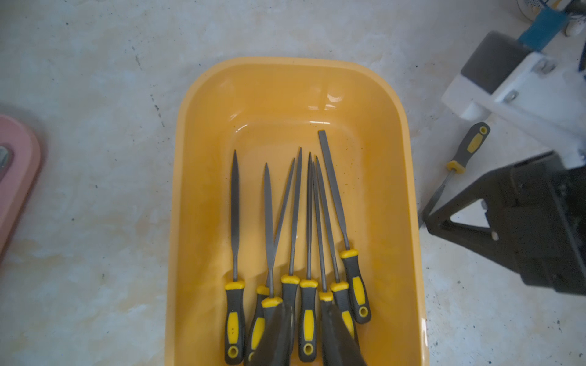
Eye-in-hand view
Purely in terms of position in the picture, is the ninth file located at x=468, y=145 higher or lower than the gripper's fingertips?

higher

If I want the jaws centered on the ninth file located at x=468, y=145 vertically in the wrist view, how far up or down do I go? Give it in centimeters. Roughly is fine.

3 up

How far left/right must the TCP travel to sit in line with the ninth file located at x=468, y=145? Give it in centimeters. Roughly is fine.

18 to the right

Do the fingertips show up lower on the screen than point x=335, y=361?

no

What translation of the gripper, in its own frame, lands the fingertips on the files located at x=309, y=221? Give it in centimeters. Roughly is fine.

1 to the right / 2 down / 10 forward

